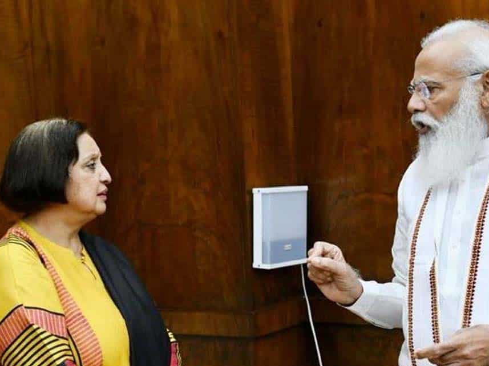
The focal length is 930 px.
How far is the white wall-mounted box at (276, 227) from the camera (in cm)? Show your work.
Edges: (279, 186), (279, 268)
Actual size ≈ 27.7 cm
Size in pixels = 268 − 186 = 82 px
Distance = focal length × actual size ÷ size in pixels = 930 × 27.7 ÷ 82 = 314.2 cm
